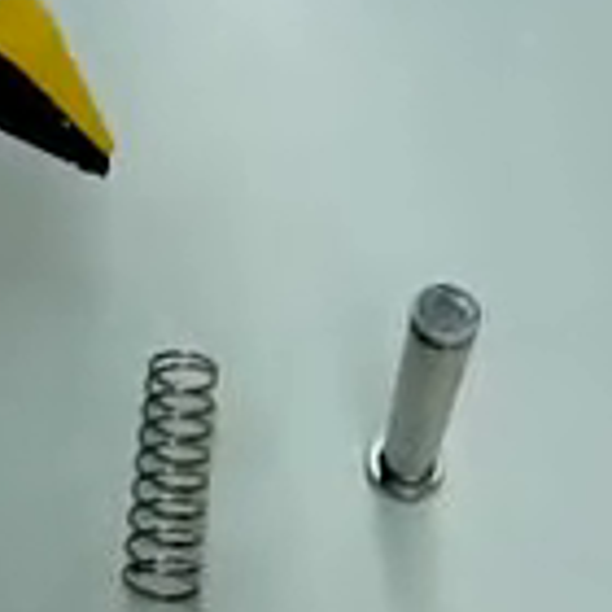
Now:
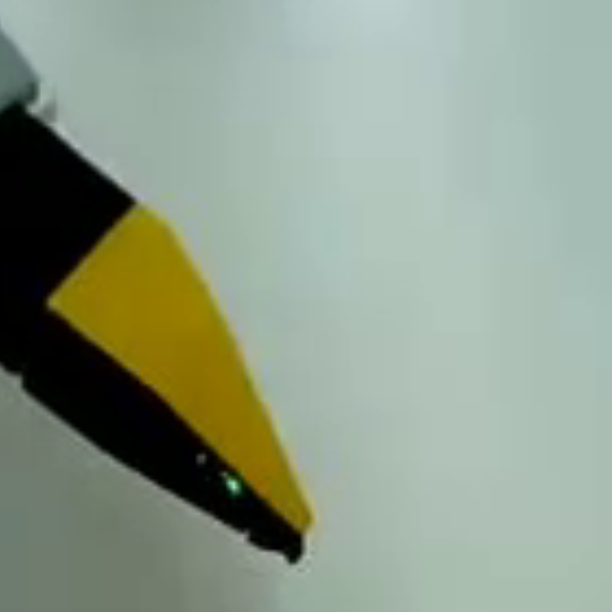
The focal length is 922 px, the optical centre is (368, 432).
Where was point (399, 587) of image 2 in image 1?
[197, 217]
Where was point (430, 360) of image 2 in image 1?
[223, 94]
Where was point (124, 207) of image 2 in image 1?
out of view
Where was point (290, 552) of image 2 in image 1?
[113, 161]
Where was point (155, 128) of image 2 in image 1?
out of view
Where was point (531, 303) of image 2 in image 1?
[296, 58]
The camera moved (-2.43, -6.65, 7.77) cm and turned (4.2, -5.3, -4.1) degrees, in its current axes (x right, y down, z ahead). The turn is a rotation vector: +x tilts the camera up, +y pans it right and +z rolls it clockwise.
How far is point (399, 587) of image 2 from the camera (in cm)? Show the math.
In image 1: (197, 217)
Lens distortion: too large to triangulate
Depth ≈ 15.6 cm
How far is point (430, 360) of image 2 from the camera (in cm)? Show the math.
In image 1: (223, 94)
Lens distortion: too large to triangulate
Depth ≈ 18.3 cm
